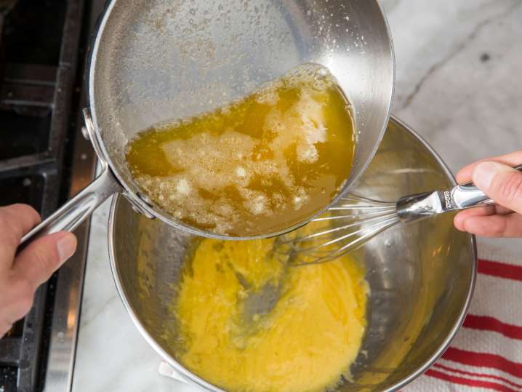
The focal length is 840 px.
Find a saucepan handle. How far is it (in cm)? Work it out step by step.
Position in the image: (76, 207)
Opposite edges: (18, 250), (115, 179)
Size in pixels = √((115 - 18)² + (250 - 179)²) = 120 px
Real size ≈ 7.5 cm
Depth = focal length · real size / size in pixels = 840 · 7.5 / 120 = 52.5 cm
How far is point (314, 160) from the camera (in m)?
0.591
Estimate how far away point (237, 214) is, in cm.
58.3
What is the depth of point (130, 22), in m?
0.556
